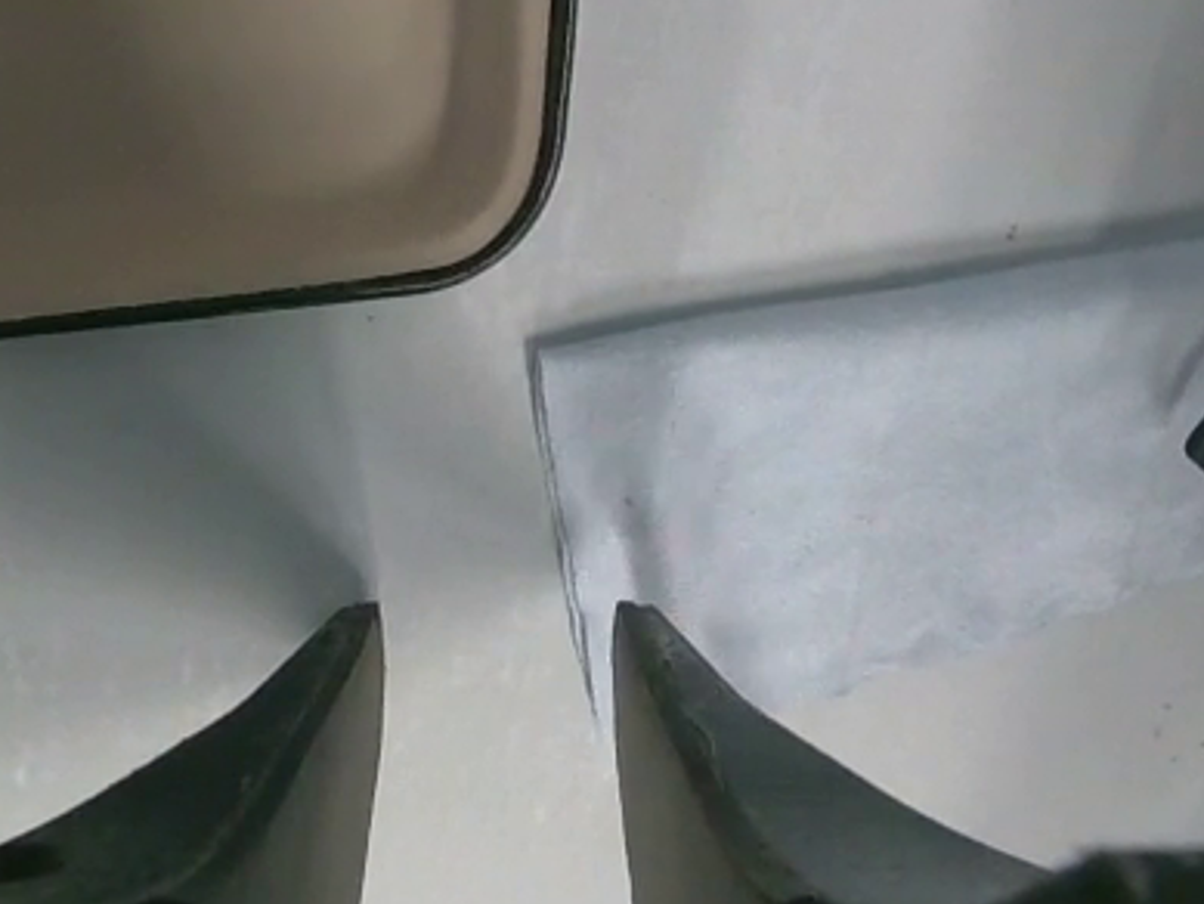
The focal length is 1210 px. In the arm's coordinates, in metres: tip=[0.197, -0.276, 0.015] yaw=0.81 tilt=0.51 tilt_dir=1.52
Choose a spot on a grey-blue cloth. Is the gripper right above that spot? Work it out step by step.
Grey-blue cloth: at (858, 481)
Spot straight below the gripper: (466, 579)
Error right in the picture ≈ 0.060 m
Error up in the picture ≈ -0.001 m
Picture right, in the arm's axes = (cos(yaw), sin(yaw)) = (cos(0.81), sin(0.81)) = (0.689, 0.724)
Picture up, in the arm's axes = (-sin(yaw), cos(yaw)) = (-0.724, 0.689)
Move = error right × picture right + error up × picture up = 0.060 × (0.689, 0.724) + (-0.001) × (-0.724, 0.689) = (0.042, 0.043) m
Target = tip + move = (0.197, -0.276) + (0.042, 0.043) = (0.239, -0.233) m
Length of the move = √(0.042² + 0.043²) = 0.060 m
Lined up (within 0.02 m)? 0.060 ≥ 0.02, so no
